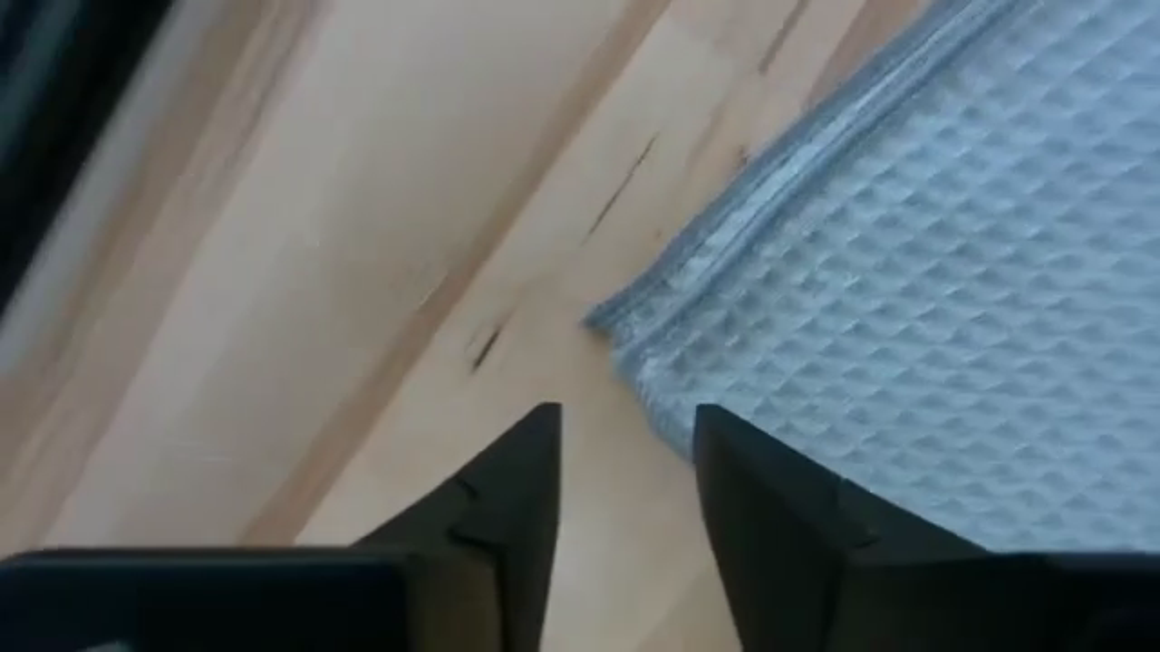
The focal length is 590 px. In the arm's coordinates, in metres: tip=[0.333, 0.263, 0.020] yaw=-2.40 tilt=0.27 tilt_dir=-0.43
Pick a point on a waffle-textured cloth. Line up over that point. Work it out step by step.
Waffle-textured cloth: at (899, 299)
Spot straight below the gripper: (640, 405)
Offset right in the picture ~ 0.056 m
Offset up in the picture ~ 0.024 m
Picture right, in the arm's axes = (cos(yaw), sin(yaw)) = (cos(-2.40), sin(-2.40)) = (-0.737, -0.675)
Picture up, in the arm's axes = (-sin(yaw), cos(yaw)) = (0.675, -0.737)
Move = offset right * picture right + offset up * picture up = 0.056 * (-0.737, -0.675) + 0.024 * (0.675, -0.737) = (-0.025, -0.055) m
Goal = tip + move = (0.333, 0.263) + (-0.025, -0.055) = (0.308, 0.208) m
Distance to move = sqrt((-0.025)**2 + (-0.055)**2) = 0.060 m
Already lined up (within 0.02 m)? 0.060 >= 0.02, so no
